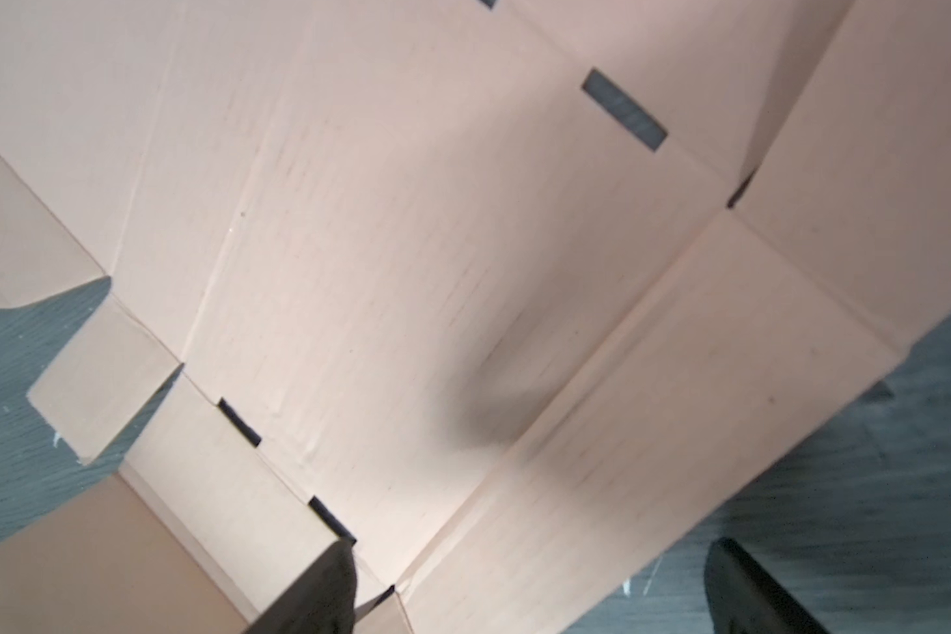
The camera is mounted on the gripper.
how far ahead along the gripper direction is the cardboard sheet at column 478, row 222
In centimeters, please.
4.1
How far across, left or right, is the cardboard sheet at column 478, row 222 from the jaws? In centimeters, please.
1.2 to the left
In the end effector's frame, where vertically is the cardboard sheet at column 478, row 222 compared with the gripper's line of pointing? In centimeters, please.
5.8 up
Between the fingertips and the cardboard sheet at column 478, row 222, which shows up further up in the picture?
the cardboard sheet at column 478, row 222
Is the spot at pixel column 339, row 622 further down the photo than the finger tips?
yes
